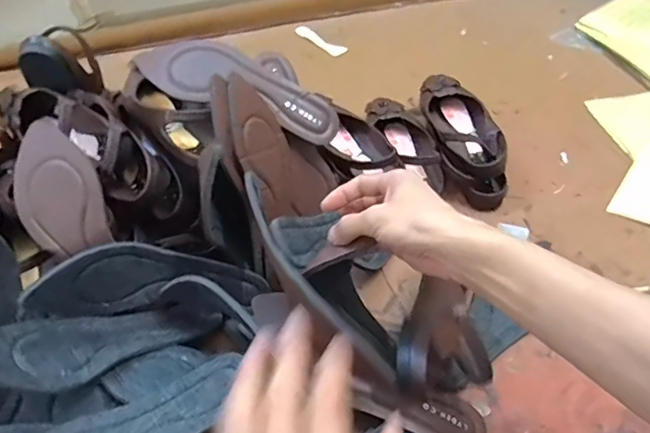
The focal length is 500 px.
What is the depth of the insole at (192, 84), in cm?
58.1
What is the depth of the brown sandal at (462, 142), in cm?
76.0
